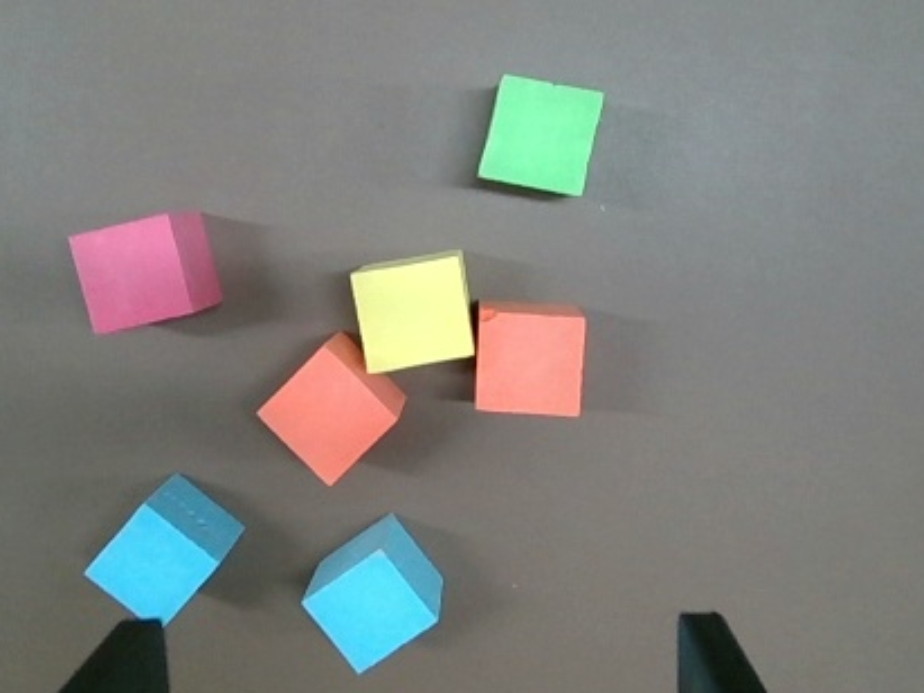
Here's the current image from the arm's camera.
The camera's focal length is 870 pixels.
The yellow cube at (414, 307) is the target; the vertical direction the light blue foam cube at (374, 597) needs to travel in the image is up.
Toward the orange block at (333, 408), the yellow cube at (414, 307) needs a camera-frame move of 48 millimeters to the left, 59 millimeters down and 10 millimeters forward.
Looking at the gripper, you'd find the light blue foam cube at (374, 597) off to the left in this shot.
